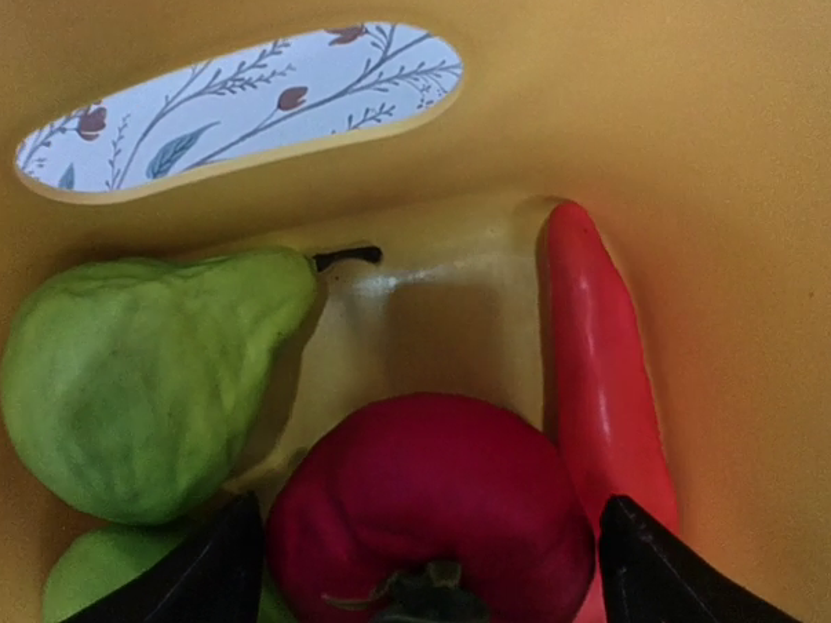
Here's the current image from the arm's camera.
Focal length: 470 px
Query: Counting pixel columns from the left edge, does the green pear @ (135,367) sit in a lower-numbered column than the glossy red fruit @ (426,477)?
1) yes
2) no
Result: 1
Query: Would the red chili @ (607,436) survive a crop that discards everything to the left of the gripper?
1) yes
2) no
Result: 1
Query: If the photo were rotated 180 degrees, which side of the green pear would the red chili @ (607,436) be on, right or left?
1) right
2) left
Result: 2
